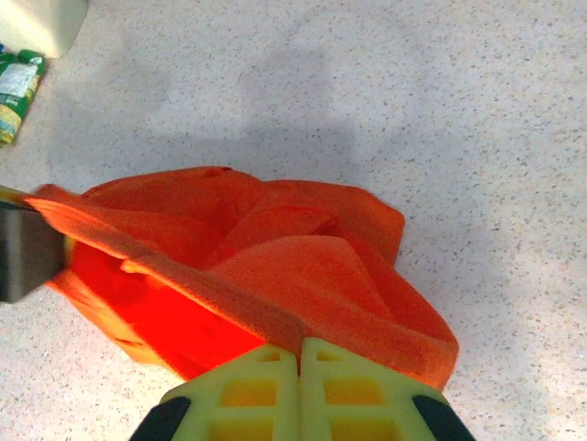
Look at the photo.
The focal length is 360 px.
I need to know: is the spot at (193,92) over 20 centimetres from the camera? Yes
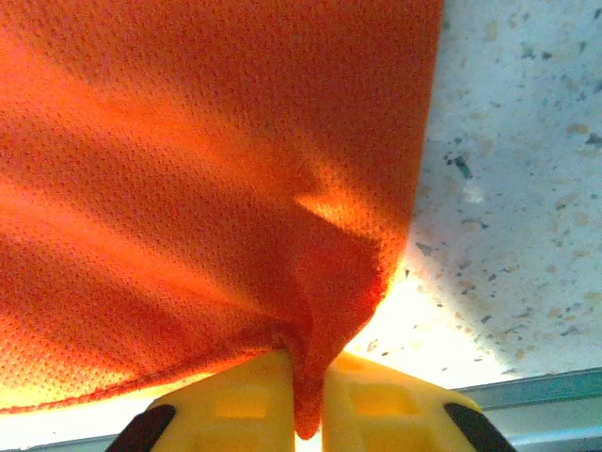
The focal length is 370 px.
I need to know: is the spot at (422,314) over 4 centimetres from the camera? Yes
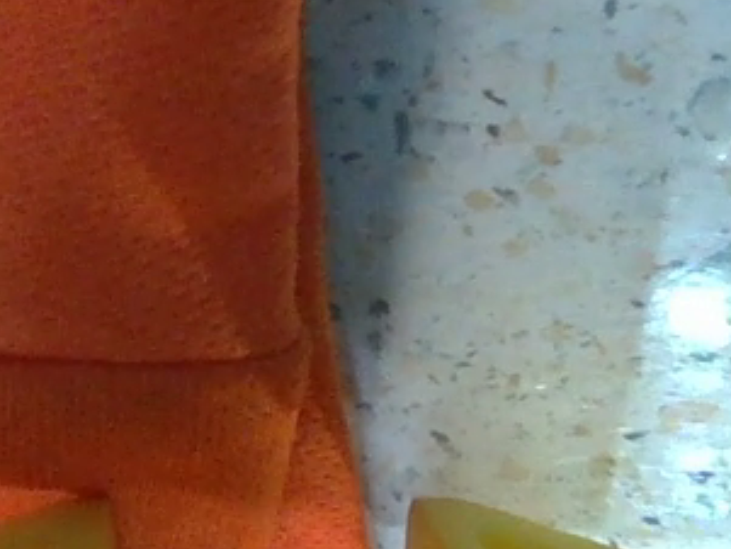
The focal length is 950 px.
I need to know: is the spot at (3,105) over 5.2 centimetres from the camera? Yes
